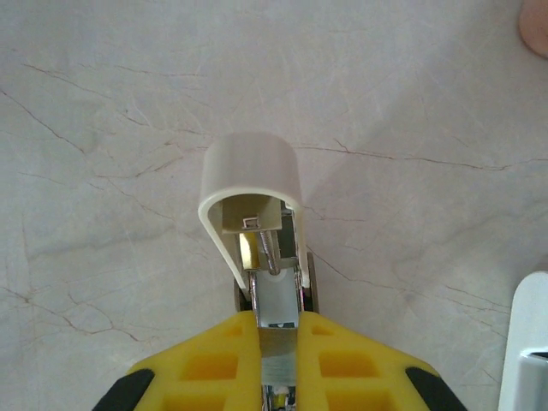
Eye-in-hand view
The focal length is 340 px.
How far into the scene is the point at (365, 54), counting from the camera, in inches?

approx. 5.6 in

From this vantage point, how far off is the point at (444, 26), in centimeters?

approx. 14.0 cm

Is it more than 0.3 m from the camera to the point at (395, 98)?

no

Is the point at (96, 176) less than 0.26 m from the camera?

yes

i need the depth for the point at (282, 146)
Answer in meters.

approx. 0.071 m

